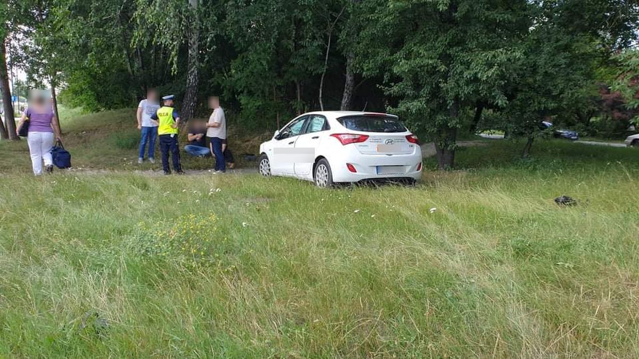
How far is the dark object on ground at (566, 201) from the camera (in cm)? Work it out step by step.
Endpoints: (554, 200), (576, 201)
Real size ≈ 29.5 cm
Size in pixels = √((576 - 554)² + (201 - 200)²) = 22 px
Focal length ≈ 440 px
Depth = focal length · real size / size in pixels = 440 · 29.5 / 22 = 590.0 cm
